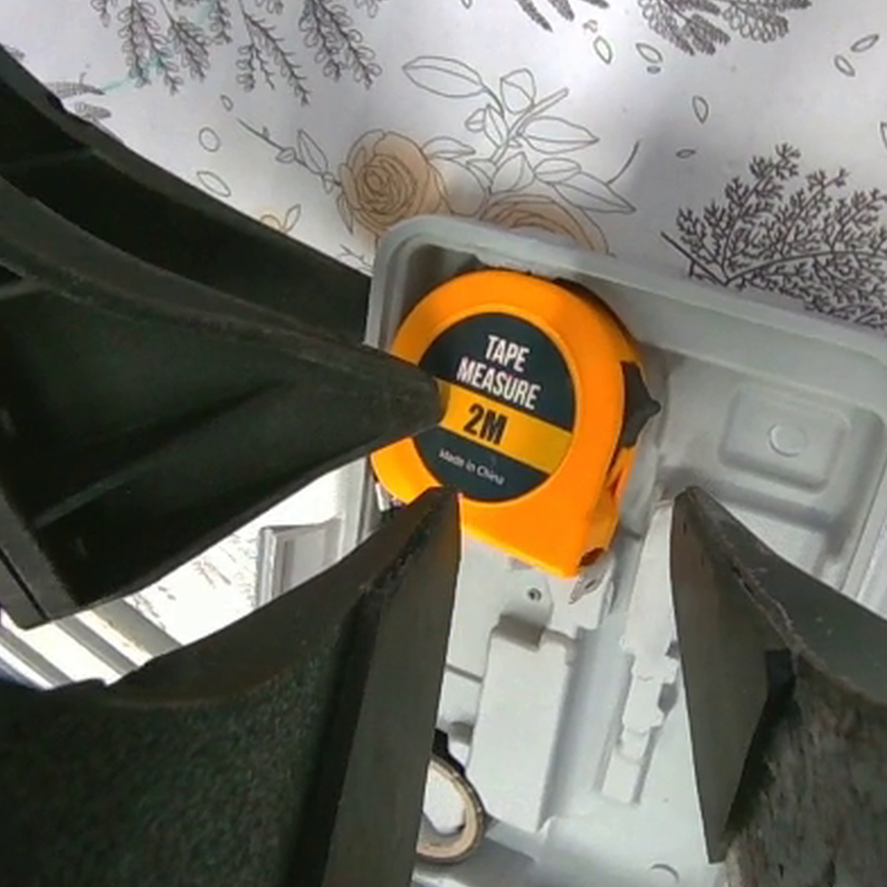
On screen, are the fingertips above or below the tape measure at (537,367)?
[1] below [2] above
[1] below
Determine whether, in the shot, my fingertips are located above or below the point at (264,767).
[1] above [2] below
[1] above
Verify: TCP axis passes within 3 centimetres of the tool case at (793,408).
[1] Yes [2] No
[2] No
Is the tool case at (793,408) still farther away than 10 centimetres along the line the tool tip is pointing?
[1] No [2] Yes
[1] No
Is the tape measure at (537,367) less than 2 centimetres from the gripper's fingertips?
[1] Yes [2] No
[2] No
